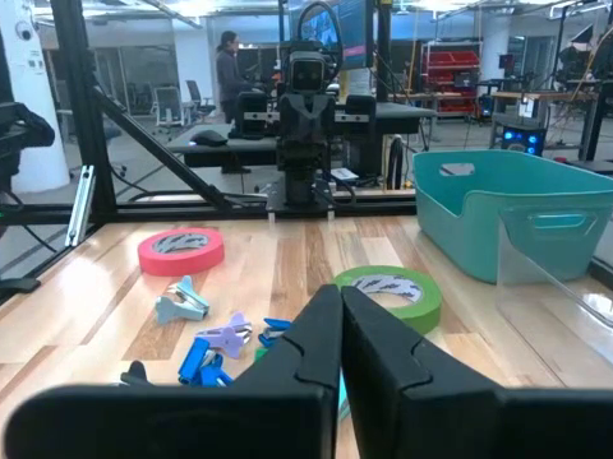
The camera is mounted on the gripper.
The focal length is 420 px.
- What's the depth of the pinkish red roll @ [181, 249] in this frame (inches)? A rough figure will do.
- 23 in
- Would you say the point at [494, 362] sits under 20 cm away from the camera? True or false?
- false
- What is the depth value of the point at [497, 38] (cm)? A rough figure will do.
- 450 cm
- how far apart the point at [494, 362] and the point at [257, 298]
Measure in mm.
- 254 mm
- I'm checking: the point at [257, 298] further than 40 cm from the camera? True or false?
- true
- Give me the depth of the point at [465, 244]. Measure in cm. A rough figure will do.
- 51 cm
